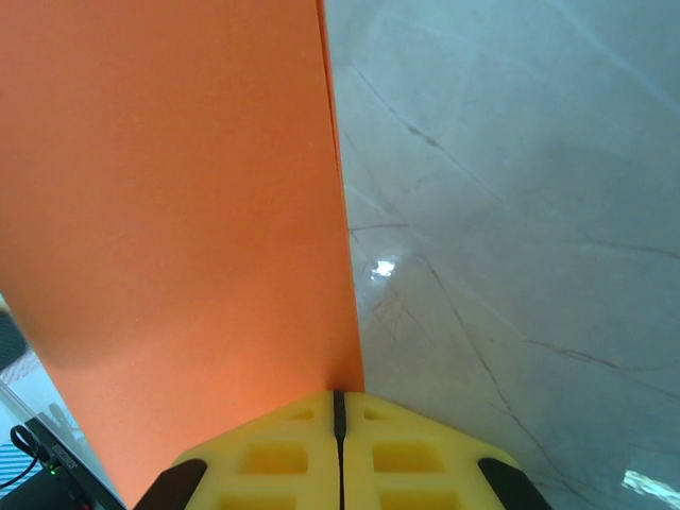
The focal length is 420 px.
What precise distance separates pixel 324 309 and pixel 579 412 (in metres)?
0.044

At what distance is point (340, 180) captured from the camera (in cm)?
6.7

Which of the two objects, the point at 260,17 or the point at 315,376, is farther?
the point at 315,376

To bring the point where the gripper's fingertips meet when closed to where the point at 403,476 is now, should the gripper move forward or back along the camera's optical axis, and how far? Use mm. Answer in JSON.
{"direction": "back", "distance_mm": 34}

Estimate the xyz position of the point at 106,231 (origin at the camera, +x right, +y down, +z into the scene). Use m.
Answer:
(-0.054, -0.006, 0.098)

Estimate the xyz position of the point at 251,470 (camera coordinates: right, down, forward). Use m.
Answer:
(-0.014, 0.036, 0.070)

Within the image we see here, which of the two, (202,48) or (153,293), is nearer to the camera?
(202,48)

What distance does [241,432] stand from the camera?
7.2 cm

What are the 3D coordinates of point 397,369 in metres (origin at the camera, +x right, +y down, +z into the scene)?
(0.012, 0.021, 0.078)

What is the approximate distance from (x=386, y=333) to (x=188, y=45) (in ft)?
0.191

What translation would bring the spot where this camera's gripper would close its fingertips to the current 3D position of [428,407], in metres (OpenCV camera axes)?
(0.016, -0.007, -0.015)

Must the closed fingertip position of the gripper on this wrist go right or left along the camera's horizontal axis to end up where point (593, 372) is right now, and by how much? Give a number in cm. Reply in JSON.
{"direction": "right", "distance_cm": 3.3}

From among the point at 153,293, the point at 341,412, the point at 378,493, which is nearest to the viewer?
the point at 378,493

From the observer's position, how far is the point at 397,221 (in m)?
0.064

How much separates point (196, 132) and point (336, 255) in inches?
1.28

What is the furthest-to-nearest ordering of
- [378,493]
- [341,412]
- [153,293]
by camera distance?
[153,293], [341,412], [378,493]

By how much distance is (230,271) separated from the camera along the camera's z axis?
8.5 centimetres

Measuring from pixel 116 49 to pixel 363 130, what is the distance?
0.047 m

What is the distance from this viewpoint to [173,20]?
6.5 cm

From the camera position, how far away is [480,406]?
0.230 ft

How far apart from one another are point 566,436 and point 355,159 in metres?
0.053

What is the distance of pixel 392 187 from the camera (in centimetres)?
6.2

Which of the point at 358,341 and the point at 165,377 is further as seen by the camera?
the point at 165,377

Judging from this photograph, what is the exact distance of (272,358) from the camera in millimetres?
92

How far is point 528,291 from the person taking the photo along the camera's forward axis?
0.185ft

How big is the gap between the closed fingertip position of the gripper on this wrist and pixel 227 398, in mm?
33
